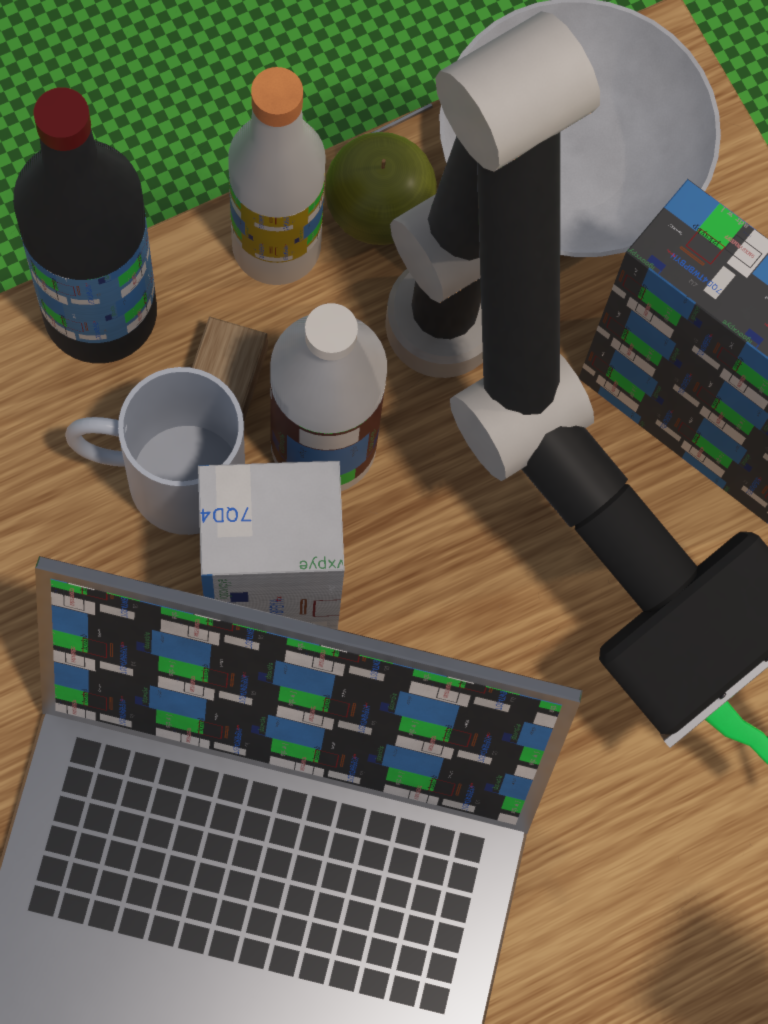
i need the depth for the box at (273, 538) The range from the camera to the box at (273, 538) is 138 cm.
Give me the range from the camera to the laptop at (261, 817). Along the camera's viewing axis, the laptop at (261, 817) is 148 cm out.
The bottle at (327, 392): more than 60 cm from the lens or not? yep
nearer the camera? point (707, 156) or point (499, 394) In the depth comparison of point (707, 156) and point (499, 394), the closer one is point (499, 394).
Checking: how far is the laptop at (261, 817) from point (154, 700)? From the laptop at (261, 817) to point (154, 700) it is 11 cm.
Find the distance between point (593, 152) and the camera. The camera is separated from point (593, 152) by 162 cm.
Depth reading at point (678, 559)? Relative to the camera, point (678, 559) sits at a depth of 137 cm.
